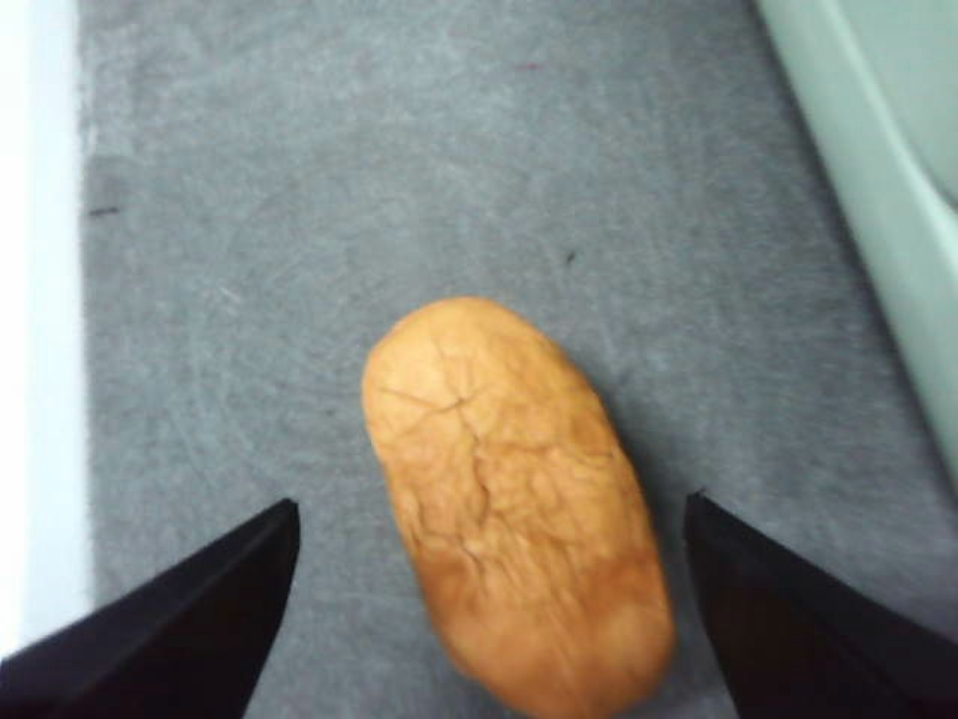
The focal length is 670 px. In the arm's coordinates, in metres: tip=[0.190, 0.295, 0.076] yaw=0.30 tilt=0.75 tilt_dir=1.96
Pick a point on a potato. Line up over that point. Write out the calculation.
Potato: pixel (512, 502)
Where the gripper would land: (498, 524)
Error right in the image ≈ 0.002 m
Error up in the image ≈ 0.004 m
Image right, in the arm's axes = (cos(yaw), sin(yaw)) = (cos(0.30), sin(0.30)) = (0.955, 0.296)
Image up, in the arm's axes = (-sin(yaw), cos(yaw)) = (-0.296, 0.955)
Move = error right · image right + error up · image up = 0.002 · (0.955, 0.296) + 0.004 · (-0.296, 0.955) = (0.001, 0.004) m
Goal = tip + move = (0.190, 0.295) + (0.001, 0.004) = (0.191, 0.299) m
Distance to move = √(0.001² + 0.004²) = 0.004 m
Already lined up (within 0.02 m)? 0.004 < 0.02, so yes
